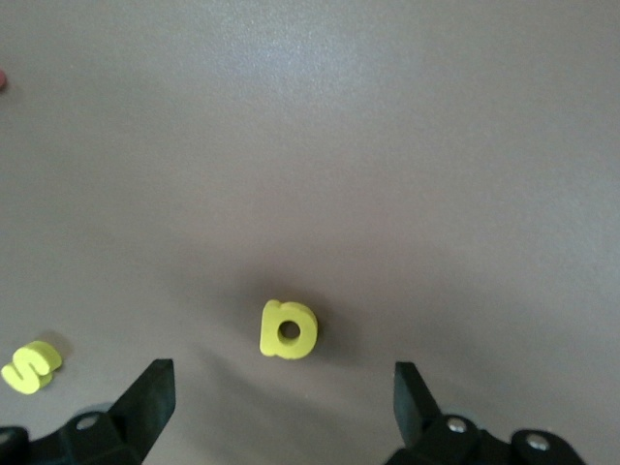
Query: How much distance separates the camera from point (574, 49)? Reply in plain English.
Result: The camera sees point (574, 49) at a depth of 147 millimeters.
Query: Report the depth value at point (253, 15). Reply in plain English.
Result: The estimated depth of point (253, 15) from the camera is 155 millimeters.
Query: Quick one: depth of point (426, 205)? Reply in plain English.
Result: Seen from the camera, point (426, 205) lies at a depth of 160 millimeters.
